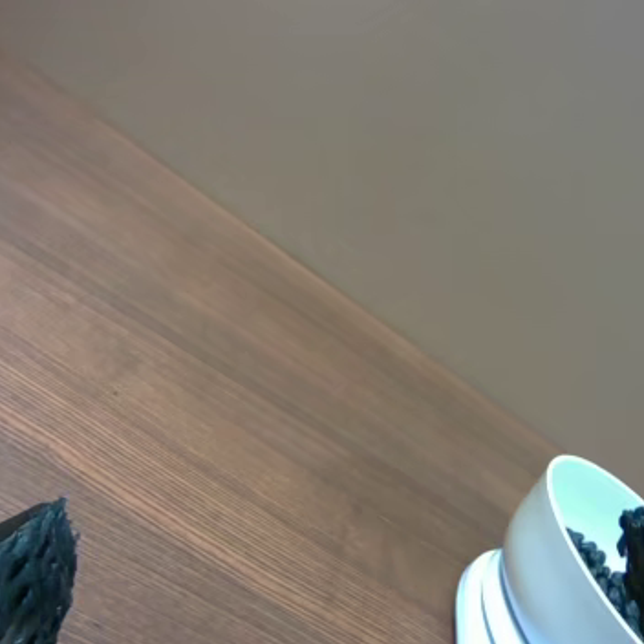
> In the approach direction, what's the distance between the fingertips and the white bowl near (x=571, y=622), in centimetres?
Around 12.7 centimetres
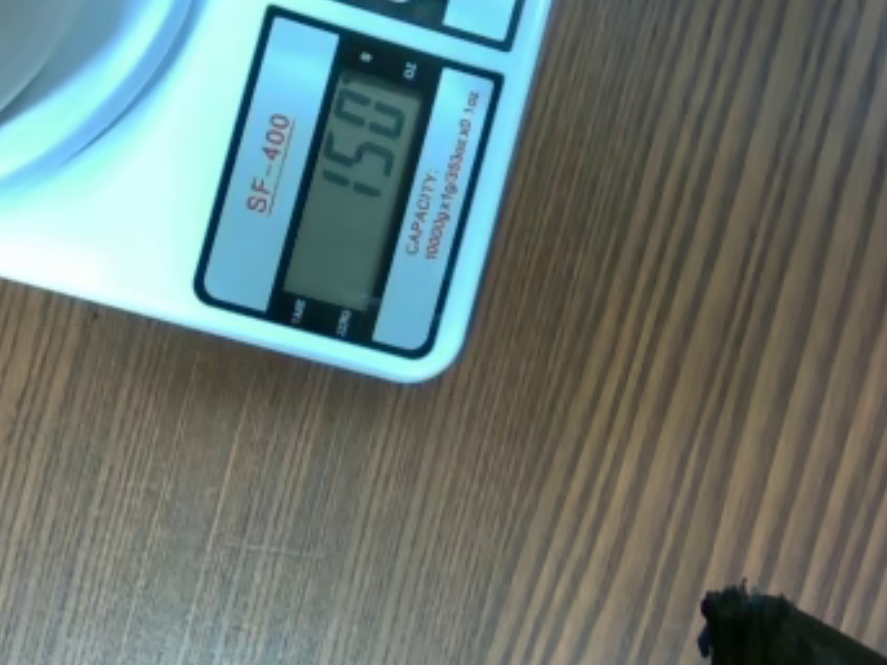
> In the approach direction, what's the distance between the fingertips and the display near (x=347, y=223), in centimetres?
Around 10.9 centimetres
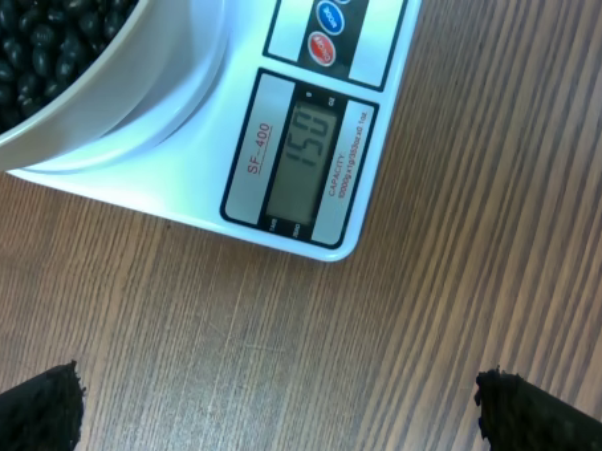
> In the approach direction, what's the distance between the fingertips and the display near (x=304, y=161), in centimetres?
Around 11.3 centimetres
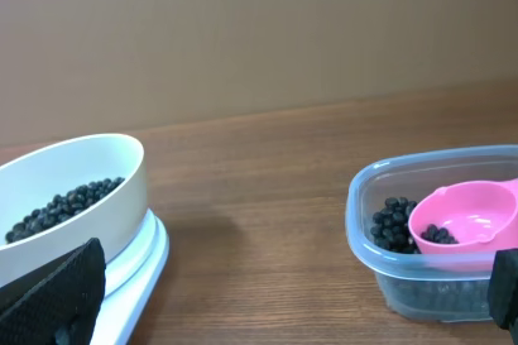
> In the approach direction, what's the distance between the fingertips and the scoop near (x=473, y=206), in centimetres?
Around 16.5 centimetres
